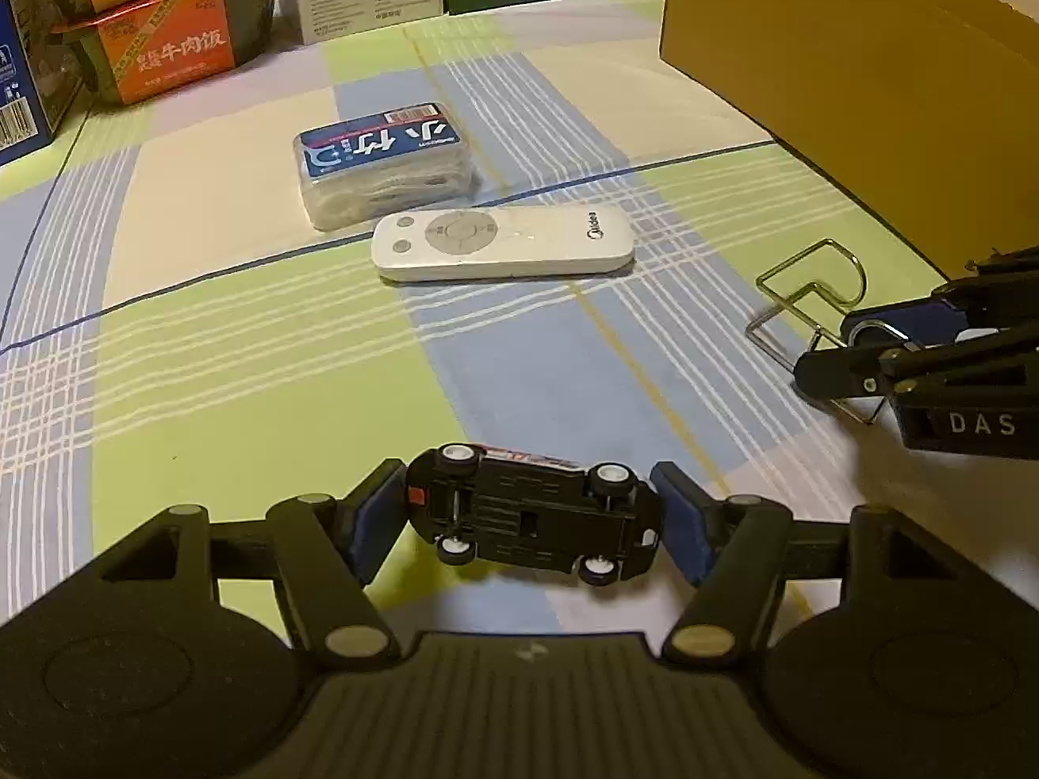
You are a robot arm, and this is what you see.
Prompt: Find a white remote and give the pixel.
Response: 501,244

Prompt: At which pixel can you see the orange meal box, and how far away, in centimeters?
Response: 172,52, 35.6 centimetres

